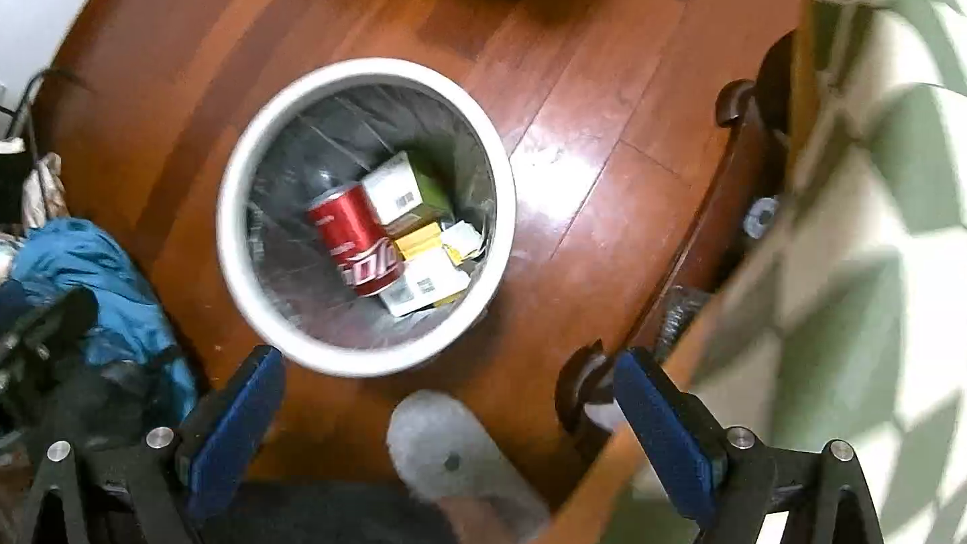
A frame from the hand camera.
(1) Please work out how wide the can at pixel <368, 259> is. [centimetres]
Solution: Approx. 5.9 centimetres.
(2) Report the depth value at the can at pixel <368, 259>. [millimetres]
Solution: Approx. 403 millimetres.
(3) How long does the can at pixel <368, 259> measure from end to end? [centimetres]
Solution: Approx. 11.2 centimetres.
